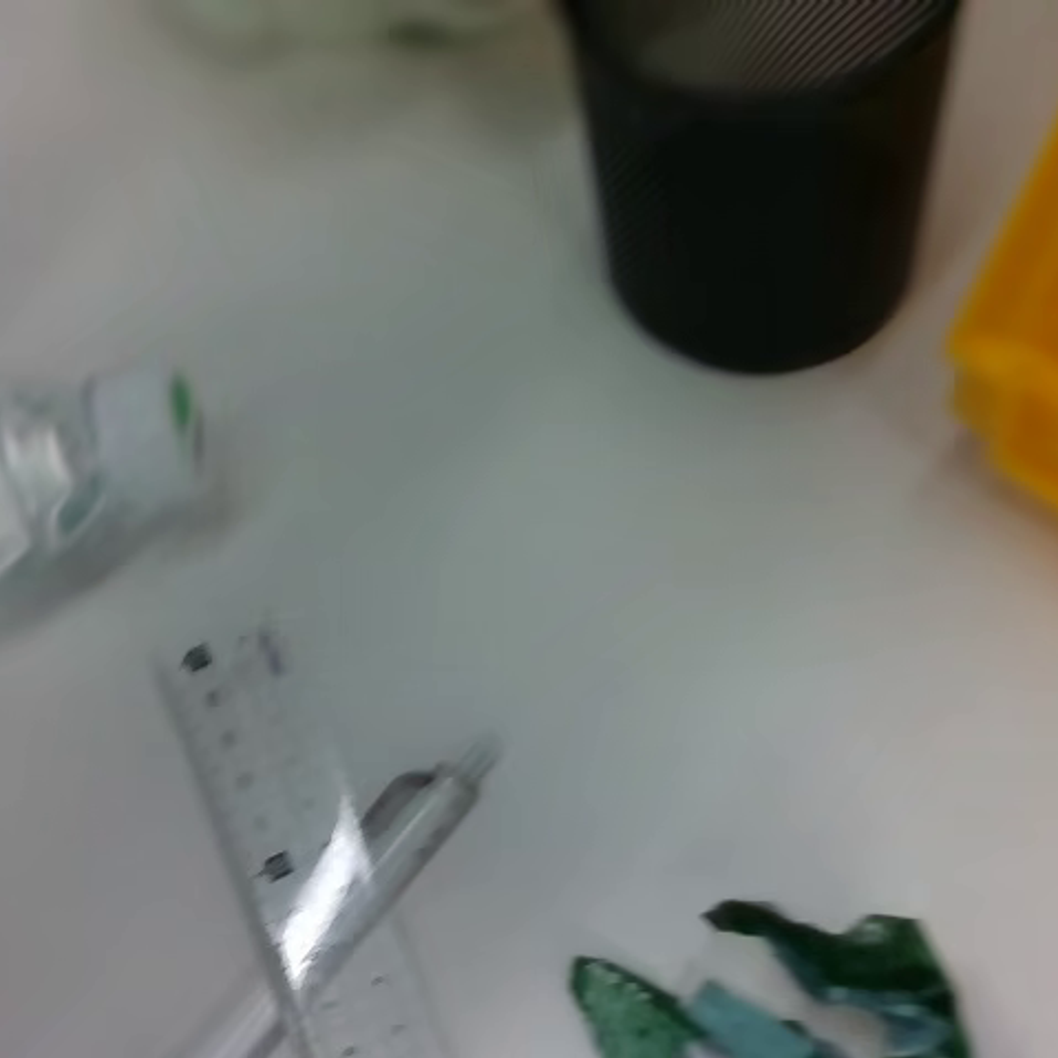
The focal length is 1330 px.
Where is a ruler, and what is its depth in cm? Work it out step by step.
Location: (261, 756)
Edges: (235, 879), (364, 833)
Apparent size = √((364 − 235)² + (879 − 833)²) = 137 px
True size ≈ 3.0 cm
Depth = focal length × true size / apparent size = 1330 × 3.0 / 137 = 29.1 cm
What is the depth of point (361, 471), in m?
0.332
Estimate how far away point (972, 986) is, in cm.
26.7
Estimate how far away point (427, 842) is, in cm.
28.4
